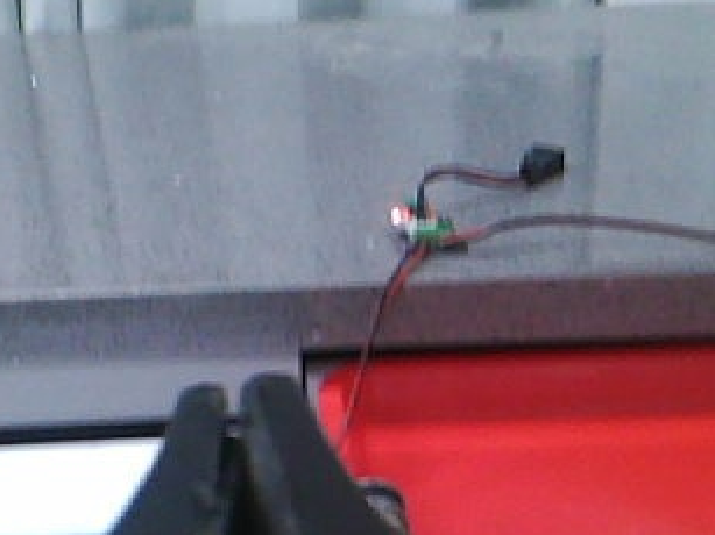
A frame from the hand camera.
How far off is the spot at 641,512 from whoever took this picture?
23.1 in
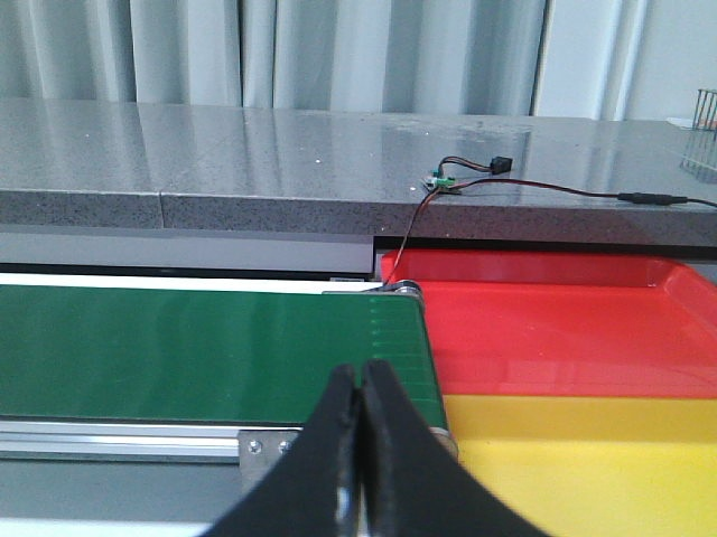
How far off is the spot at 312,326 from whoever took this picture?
15.0 in
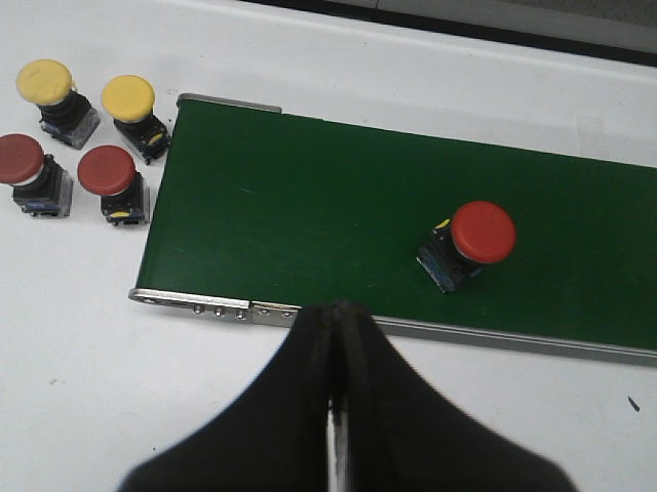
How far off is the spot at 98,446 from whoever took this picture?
14.2 in
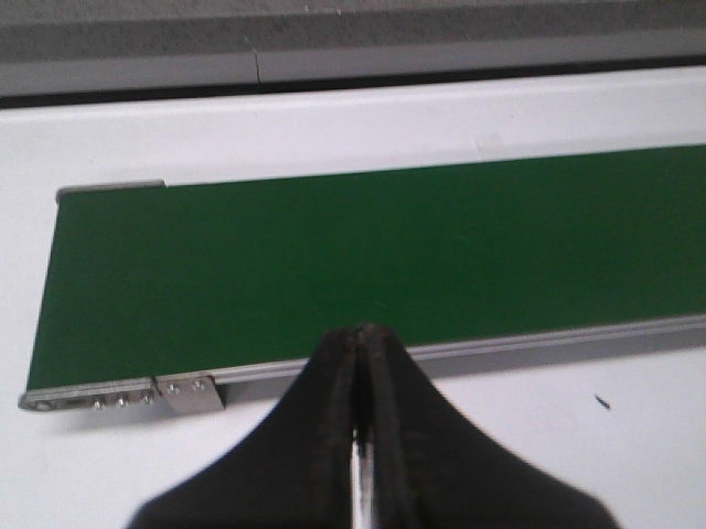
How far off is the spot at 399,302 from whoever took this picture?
14.6 in
